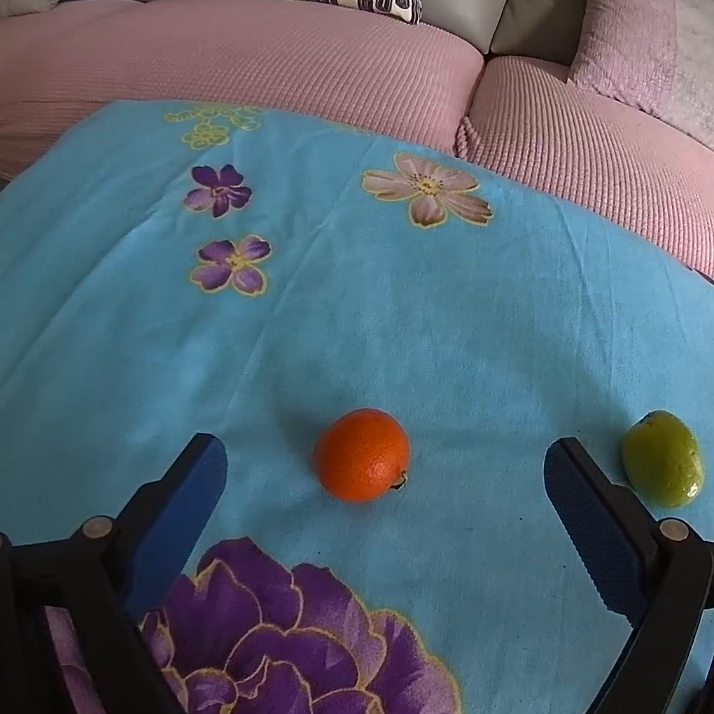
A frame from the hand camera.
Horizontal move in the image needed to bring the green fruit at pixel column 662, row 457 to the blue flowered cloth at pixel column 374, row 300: left.
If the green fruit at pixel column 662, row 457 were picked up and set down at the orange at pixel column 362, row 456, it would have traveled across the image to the left.
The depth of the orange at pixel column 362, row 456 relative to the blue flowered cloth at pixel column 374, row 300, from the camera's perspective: closer.
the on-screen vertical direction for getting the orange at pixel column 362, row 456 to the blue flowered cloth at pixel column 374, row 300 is up
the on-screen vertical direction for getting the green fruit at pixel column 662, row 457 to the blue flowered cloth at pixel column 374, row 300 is up
